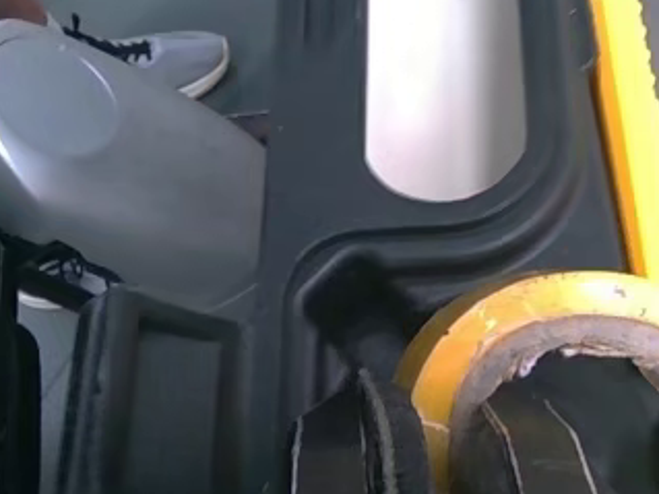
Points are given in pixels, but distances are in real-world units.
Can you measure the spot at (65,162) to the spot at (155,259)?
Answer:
about 2.5 inches
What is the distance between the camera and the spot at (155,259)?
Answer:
about 14.9 inches
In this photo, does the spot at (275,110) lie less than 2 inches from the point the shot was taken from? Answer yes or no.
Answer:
no
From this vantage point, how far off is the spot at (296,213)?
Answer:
about 5.1 inches
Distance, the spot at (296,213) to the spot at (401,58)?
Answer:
about 1.8 inches
